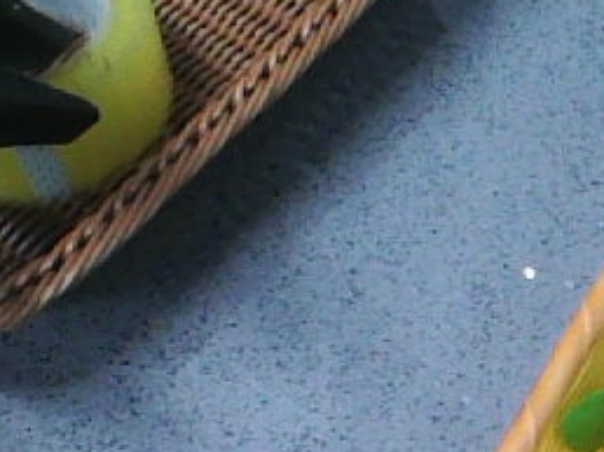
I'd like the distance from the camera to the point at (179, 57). Roughly 53.1 centimetres.
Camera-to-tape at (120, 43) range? Roughly 45.5 centimetres.
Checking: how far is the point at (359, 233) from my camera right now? Roughly 49.5 centimetres.
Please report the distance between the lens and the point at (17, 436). Roughly 44.3 centimetres.
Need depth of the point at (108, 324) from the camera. Roughly 46.9 centimetres.
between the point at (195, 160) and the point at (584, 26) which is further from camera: The point at (584, 26).
